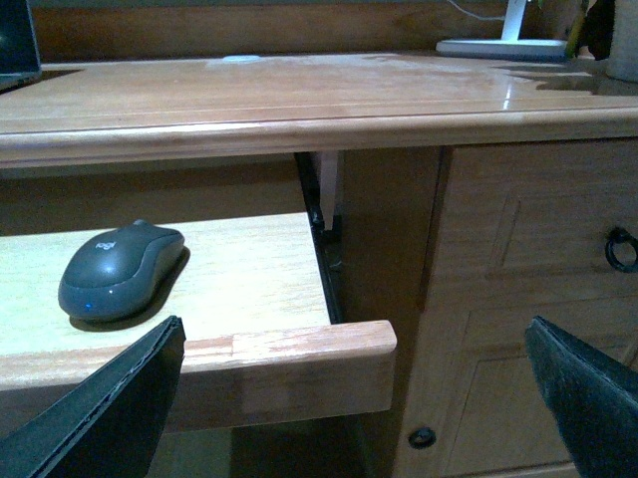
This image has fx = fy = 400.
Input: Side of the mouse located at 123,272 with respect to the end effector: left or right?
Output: Pretty sure it's left.
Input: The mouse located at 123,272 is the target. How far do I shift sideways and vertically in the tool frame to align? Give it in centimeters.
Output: You'd move 11.8 cm left and 5.5 cm down.
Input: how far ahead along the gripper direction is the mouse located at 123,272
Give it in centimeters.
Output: 10.7 cm forward.
